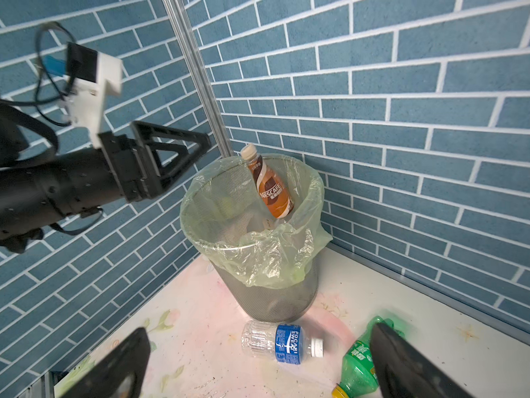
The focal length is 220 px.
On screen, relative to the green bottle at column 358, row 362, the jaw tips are higher.
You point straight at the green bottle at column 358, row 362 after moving 17.5 centimetres to the right and 30.0 centimetres down.
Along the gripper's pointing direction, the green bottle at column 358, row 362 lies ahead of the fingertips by 16.6 centimetres.
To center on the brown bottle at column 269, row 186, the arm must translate right.
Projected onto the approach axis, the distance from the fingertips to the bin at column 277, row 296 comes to 27.3 centimetres.
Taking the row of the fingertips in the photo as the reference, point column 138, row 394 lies below it.
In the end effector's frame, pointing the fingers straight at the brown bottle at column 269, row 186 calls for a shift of 3.0 centimetres to the right and 8.1 centimetres down.
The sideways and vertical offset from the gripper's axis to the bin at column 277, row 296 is 4.6 centimetres to the right and 27.0 centimetres down.
